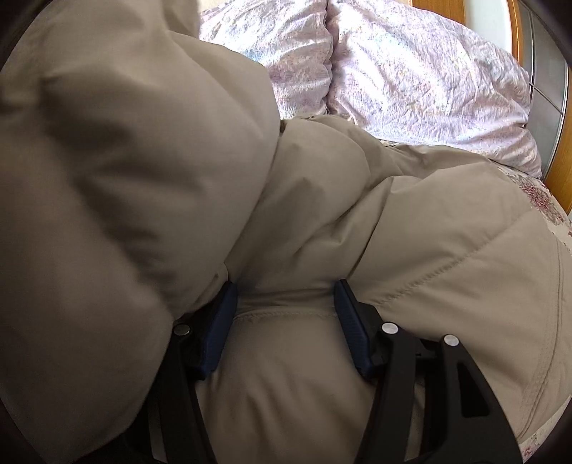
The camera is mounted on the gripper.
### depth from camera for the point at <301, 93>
30.7cm

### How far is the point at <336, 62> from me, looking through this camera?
31.2cm

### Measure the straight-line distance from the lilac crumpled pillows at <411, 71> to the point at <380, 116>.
11.3cm

